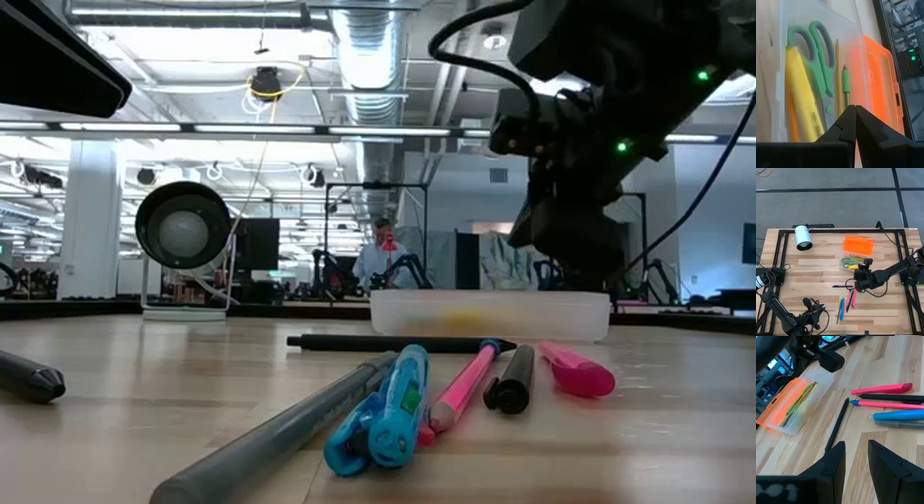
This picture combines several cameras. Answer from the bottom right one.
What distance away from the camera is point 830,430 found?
0.312 m

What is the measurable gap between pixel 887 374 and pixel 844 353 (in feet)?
0.964

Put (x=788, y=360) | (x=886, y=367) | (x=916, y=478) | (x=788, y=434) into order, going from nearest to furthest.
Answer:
(x=916, y=478) → (x=886, y=367) → (x=788, y=434) → (x=788, y=360)

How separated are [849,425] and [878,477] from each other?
0.209 meters

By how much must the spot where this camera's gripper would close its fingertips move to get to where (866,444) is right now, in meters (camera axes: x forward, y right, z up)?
(0.127, 0.028, -0.019)

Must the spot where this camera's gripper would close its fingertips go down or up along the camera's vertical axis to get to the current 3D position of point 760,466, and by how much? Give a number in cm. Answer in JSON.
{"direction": "down", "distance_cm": 10.0}

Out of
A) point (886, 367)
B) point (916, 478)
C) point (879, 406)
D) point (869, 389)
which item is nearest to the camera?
point (916, 478)

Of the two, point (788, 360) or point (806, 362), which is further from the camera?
point (788, 360)

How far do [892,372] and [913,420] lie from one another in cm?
14.3

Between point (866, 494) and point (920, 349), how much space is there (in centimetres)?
30.4

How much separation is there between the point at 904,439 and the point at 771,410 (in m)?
0.500

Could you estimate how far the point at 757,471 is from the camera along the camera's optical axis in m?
0.386

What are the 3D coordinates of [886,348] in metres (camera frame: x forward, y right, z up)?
(0.396, 0.123, 0.188)

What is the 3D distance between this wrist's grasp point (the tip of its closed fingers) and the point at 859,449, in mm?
133

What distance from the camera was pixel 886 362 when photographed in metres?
0.354

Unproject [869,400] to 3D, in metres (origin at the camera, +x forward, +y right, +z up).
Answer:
(0.300, 0.059, 0.039)

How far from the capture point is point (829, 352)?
0.325 metres

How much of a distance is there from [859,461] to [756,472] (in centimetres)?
29.6

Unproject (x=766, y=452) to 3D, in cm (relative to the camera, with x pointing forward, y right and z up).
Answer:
(42.2, -20.5, -9.1)

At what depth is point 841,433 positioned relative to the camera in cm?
28.7

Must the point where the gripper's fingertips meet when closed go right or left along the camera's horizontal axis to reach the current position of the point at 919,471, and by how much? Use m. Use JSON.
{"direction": "right", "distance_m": 0.020}

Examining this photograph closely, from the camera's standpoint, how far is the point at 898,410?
9.52 inches

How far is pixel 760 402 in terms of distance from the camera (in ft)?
10.914

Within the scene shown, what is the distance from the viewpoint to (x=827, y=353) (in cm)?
31.5

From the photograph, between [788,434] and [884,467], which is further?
[788,434]

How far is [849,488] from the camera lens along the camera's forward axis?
20.6 centimetres

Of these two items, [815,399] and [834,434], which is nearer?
[834,434]
